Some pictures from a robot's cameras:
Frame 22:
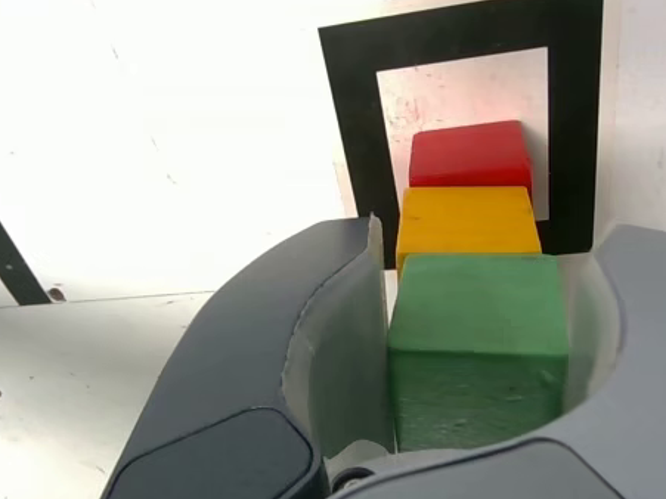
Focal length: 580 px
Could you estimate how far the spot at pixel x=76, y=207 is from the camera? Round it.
27 centimetres
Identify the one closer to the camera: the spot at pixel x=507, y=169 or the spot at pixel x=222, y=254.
The spot at pixel x=507, y=169
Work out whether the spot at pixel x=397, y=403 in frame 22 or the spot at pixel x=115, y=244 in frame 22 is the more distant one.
The spot at pixel x=115, y=244 in frame 22
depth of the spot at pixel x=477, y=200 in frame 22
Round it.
18 centimetres
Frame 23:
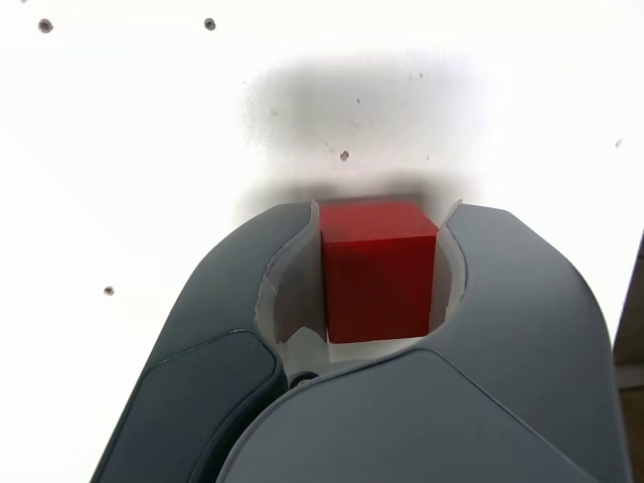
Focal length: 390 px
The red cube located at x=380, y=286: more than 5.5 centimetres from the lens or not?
Yep
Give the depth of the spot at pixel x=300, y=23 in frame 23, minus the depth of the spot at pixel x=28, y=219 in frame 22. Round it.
-12 centimetres
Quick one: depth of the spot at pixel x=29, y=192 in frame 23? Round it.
16 centimetres
